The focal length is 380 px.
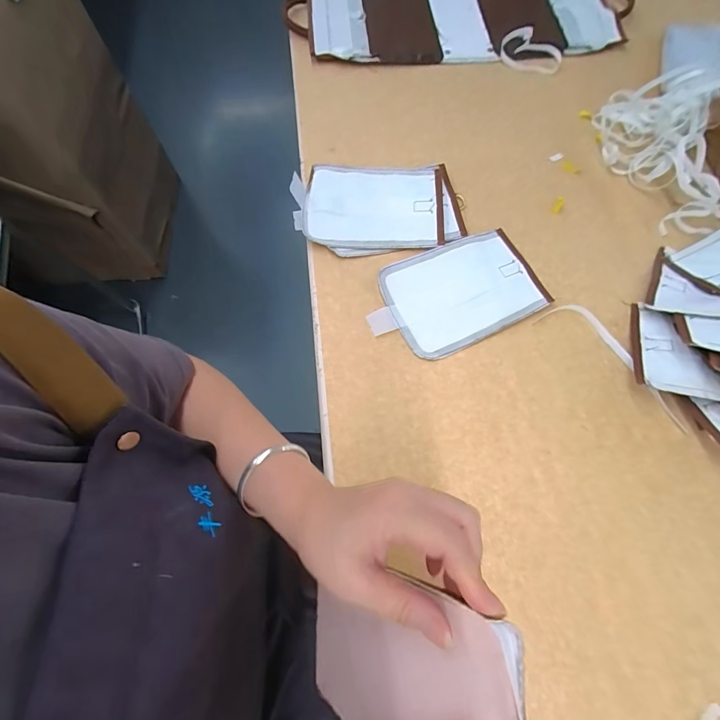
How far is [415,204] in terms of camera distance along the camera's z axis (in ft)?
1.650

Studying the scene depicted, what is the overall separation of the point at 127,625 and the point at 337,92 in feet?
2.257

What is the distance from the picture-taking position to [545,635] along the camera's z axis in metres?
0.343

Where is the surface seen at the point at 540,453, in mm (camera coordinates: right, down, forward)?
(189, 97, 402)

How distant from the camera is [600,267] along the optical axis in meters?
0.483

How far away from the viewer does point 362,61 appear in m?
0.618

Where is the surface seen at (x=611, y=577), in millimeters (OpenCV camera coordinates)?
(237, 205, 362)

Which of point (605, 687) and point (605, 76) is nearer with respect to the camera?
point (605, 687)

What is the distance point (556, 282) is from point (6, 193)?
1.217 meters

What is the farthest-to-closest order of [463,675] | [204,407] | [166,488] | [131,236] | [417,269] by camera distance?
[131,236]
[417,269]
[204,407]
[166,488]
[463,675]

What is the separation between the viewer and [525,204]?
525 millimetres

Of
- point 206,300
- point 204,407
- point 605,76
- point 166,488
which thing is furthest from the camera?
point 206,300

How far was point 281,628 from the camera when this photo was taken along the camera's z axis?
1.231ft

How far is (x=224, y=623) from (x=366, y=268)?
383 mm

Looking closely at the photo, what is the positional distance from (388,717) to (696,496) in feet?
1.190

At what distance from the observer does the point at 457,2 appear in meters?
0.662

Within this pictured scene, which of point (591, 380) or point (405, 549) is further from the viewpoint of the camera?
point (591, 380)

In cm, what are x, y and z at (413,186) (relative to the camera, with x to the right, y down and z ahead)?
(7.1, -23.2, 51.2)

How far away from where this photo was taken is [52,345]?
0.192 metres

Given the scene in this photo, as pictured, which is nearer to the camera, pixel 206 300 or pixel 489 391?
pixel 489 391

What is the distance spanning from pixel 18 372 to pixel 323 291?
32.5 cm

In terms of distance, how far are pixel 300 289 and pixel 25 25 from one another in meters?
1.133

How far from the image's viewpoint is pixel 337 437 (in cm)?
40.4
